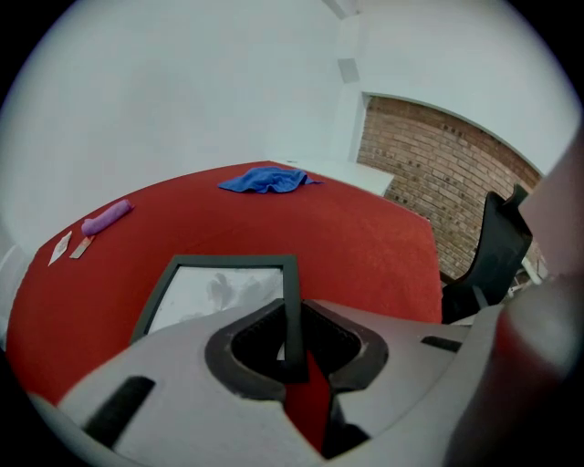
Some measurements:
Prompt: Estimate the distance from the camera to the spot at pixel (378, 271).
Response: 17.1 cm

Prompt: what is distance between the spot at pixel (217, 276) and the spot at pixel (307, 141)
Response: 105.2 cm

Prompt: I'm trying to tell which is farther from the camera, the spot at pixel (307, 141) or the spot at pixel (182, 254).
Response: the spot at pixel (307, 141)

